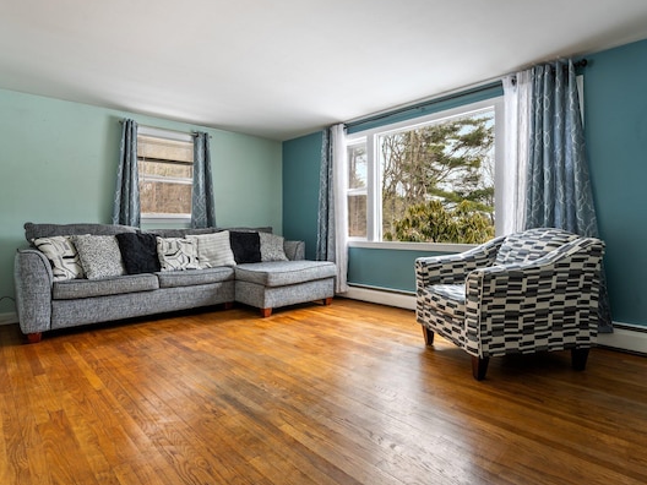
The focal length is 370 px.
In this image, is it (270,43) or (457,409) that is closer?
(457,409)

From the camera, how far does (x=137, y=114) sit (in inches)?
168

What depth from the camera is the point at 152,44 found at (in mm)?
2655

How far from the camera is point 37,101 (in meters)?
3.68

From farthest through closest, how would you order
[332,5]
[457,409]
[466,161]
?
[466,161], [332,5], [457,409]

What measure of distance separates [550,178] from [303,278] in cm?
245

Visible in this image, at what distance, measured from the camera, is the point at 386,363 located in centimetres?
238

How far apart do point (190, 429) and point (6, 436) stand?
73cm

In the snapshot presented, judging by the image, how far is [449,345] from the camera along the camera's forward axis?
2714 millimetres

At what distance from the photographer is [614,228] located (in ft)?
8.63

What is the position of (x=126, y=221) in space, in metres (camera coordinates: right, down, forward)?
(-2.16, -0.24, 4.09)

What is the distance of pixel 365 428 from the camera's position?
62.3 inches

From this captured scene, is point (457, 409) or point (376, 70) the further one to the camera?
point (376, 70)

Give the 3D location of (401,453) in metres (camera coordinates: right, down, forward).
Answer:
(0.30, 0.81, 1.39)

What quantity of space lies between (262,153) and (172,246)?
7.11 ft

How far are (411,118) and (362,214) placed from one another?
1.29 m

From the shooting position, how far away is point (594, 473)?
4.12 ft

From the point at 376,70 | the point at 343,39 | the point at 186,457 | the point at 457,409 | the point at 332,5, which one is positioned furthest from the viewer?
the point at 376,70

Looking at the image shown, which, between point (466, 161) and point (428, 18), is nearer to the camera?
point (428, 18)

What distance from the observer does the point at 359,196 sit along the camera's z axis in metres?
4.67

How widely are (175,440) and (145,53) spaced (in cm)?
267

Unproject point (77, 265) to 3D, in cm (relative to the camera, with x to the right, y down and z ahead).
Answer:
(-216, 20, 328)

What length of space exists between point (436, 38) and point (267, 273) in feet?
8.01
